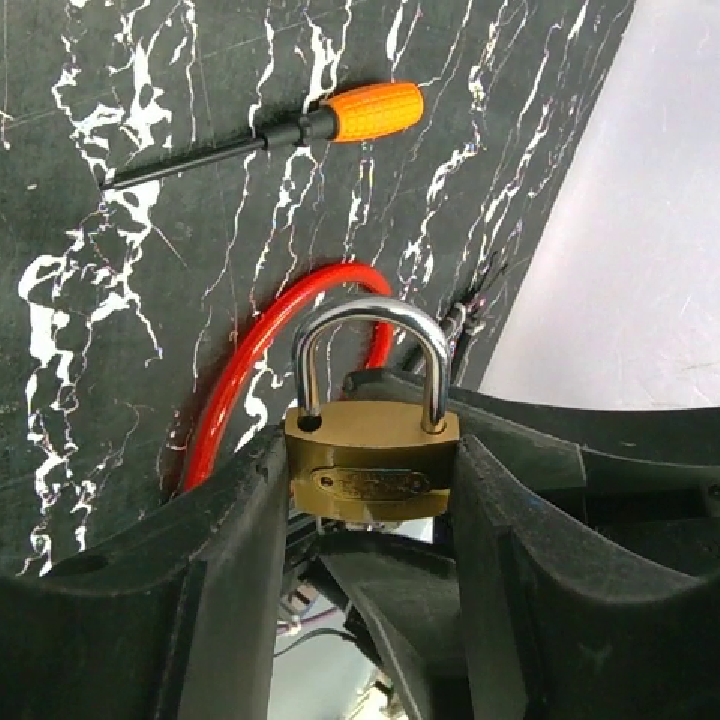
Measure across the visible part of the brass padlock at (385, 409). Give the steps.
True size ≈ 3.3 cm
Endpoints: (291, 409), (444, 409)
Apparent size = 444 - 291 = 153 px
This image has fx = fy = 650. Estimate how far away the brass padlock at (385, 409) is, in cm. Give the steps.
Distance from the camera = focal length × true size / apparent size = 650 × 3.3 / 153 = 14.0 cm
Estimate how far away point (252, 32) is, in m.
0.283
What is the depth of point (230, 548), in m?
0.081
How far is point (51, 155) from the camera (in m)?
0.239
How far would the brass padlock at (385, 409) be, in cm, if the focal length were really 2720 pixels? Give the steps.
Distance from the camera = focal length × true size / apparent size = 2720 × 3.3 / 153 = 58.7 cm
